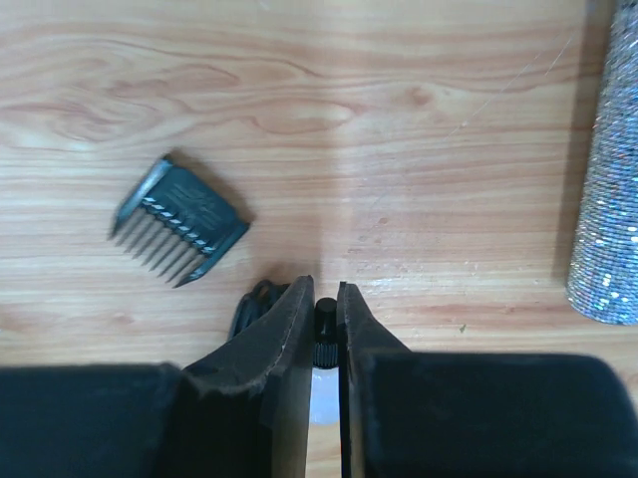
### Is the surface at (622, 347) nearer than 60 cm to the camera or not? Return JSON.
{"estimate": true}

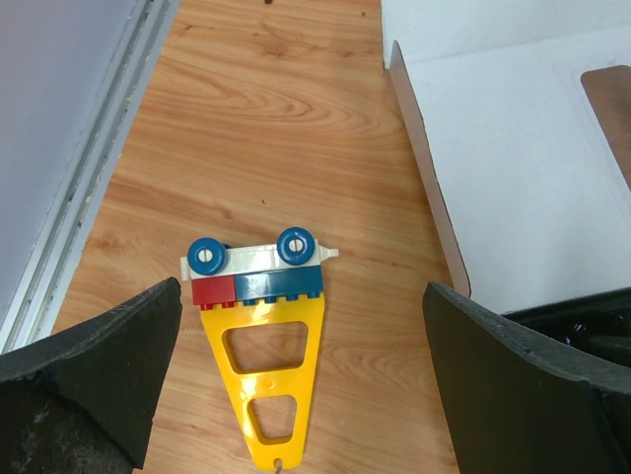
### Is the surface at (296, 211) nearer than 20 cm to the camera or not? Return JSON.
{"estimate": false}

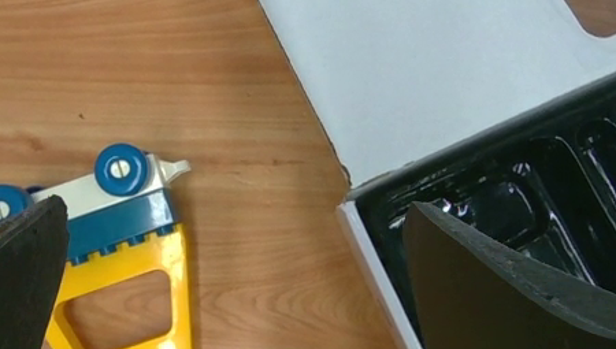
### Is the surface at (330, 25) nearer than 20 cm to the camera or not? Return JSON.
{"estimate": false}

